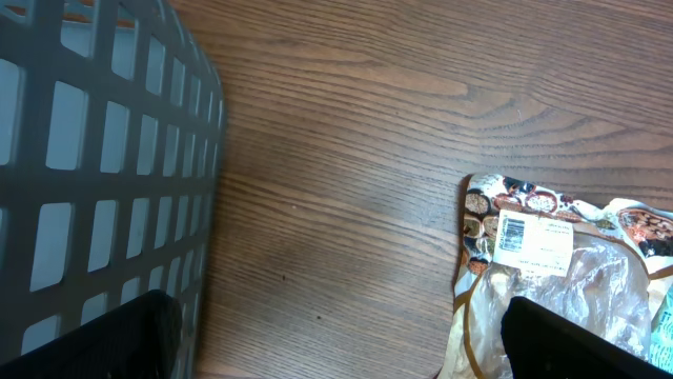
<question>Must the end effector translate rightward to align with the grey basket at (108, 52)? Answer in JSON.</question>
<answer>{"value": false}</answer>
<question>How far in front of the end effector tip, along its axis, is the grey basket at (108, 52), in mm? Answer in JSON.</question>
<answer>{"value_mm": 62}</answer>
